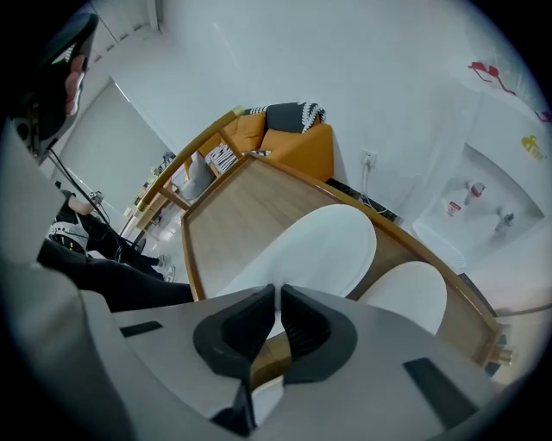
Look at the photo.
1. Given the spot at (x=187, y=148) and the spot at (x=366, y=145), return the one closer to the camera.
The spot at (x=187, y=148) is the nearer one.
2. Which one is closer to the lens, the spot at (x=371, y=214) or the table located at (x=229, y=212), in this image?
Pretty sure it's the spot at (x=371, y=214).
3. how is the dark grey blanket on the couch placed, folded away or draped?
It's draped over the back of the couch.
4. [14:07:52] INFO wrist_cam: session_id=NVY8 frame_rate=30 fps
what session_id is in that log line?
NVY8
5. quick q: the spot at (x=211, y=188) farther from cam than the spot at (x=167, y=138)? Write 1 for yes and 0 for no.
0
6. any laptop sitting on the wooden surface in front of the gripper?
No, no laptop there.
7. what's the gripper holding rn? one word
Nothing
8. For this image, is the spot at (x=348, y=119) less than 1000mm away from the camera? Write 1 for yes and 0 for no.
1
